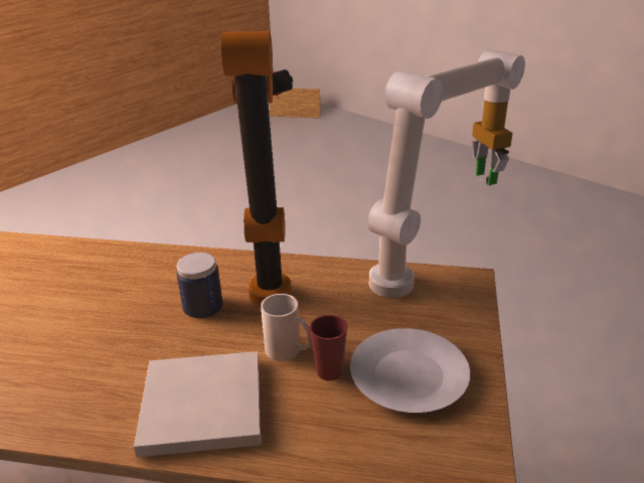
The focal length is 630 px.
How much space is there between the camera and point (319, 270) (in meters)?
1.480

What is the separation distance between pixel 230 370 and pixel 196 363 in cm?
7.0

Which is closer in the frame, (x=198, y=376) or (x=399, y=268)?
(x=198, y=376)

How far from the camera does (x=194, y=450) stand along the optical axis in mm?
1043

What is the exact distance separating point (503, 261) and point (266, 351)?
1890 millimetres

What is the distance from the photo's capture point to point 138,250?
157.2 centimetres

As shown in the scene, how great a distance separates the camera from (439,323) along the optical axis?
130.8 centimetres

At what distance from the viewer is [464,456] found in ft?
3.364

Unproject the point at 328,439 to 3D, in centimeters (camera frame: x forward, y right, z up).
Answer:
(106.1, 1.1, -33.4)

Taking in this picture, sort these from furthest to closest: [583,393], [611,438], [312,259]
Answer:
[583,393], [611,438], [312,259]

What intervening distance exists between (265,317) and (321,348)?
12.8 centimetres

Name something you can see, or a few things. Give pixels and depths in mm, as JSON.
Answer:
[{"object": "jar", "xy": [199, 285], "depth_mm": 1286}, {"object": "cup", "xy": [328, 347], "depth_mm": 1120}, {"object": "box", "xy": [199, 405], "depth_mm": 1097}, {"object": "plate", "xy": [410, 370], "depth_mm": 1188}]

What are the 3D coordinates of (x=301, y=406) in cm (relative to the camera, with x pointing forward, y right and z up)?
(112.5, -3.7, -29.4)

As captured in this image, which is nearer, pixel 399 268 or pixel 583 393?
pixel 399 268

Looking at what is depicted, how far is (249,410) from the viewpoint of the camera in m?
1.084

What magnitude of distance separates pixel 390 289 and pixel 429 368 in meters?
0.229

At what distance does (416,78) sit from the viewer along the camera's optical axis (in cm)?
118.5

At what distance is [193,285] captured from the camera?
4.214 feet
